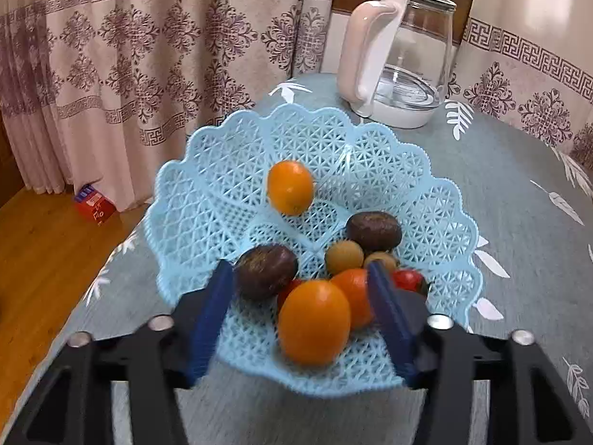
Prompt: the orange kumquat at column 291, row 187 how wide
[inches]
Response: It measures about 1.4 in.

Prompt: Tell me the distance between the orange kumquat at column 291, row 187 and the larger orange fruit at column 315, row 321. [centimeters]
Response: I get 10.7 cm.

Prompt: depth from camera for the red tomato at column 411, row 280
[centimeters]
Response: Close to 16.1 cm.

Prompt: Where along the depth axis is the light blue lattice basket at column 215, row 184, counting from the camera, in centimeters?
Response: Roughly 21.0 cm.

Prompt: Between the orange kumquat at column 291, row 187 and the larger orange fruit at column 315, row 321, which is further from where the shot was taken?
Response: Farther: the orange kumquat

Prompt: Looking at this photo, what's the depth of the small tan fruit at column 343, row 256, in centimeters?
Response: Approximately 18.8 cm.

